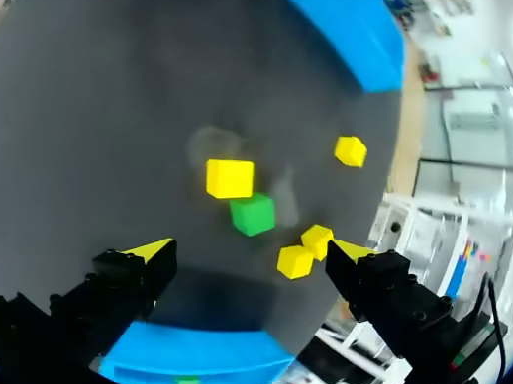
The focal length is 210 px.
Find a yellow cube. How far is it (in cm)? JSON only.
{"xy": [230, 178], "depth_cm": 16.0}
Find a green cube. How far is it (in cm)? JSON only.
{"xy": [252, 214], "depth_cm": 17.2}
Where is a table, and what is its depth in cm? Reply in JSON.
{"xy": [104, 116], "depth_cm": 13.0}
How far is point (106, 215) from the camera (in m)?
0.136
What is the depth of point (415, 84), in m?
1.994
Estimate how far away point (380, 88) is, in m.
0.275
